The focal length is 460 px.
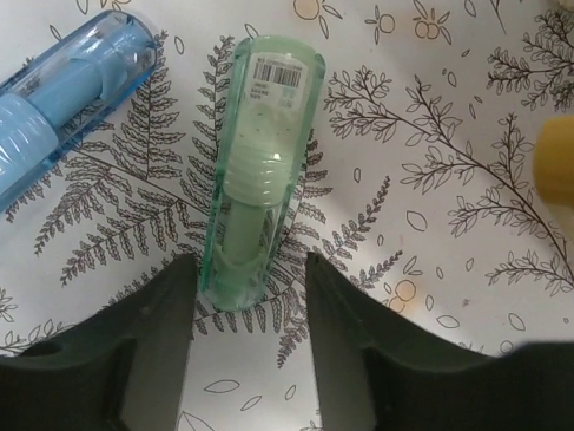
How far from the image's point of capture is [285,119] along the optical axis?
14.0 centimetres

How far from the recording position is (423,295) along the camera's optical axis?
7.08 inches

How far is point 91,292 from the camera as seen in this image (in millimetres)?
145

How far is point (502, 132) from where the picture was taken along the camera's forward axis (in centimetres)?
17.2

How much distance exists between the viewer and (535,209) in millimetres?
184

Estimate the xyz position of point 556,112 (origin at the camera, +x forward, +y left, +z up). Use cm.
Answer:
(17.6, -9.9, 3.8)

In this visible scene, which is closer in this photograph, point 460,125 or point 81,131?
point 81,131

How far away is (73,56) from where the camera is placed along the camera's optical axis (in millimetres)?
118

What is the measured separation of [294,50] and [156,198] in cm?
6.2

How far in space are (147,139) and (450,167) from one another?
10.6 cm

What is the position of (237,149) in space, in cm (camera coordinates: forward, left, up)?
(13.9, 1.5, 2.0)

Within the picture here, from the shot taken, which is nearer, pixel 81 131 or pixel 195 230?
pixel 81 131

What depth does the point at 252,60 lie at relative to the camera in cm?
13.5

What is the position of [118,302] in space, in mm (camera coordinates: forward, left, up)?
(98, 36, -19)

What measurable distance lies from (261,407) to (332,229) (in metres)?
0.072

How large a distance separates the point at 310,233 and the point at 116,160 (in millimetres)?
68

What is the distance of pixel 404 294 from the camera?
0.177 meters

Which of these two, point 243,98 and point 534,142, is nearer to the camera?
point 243,98

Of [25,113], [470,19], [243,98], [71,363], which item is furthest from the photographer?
[470,19]

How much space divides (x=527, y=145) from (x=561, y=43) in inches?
1.48

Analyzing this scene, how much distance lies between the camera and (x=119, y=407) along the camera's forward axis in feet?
0.205

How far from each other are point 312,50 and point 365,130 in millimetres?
32

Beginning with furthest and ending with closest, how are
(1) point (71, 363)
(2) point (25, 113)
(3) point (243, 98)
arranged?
(3) point (243, 98) → (2) point (25, 113) → (1) point (71, 363)
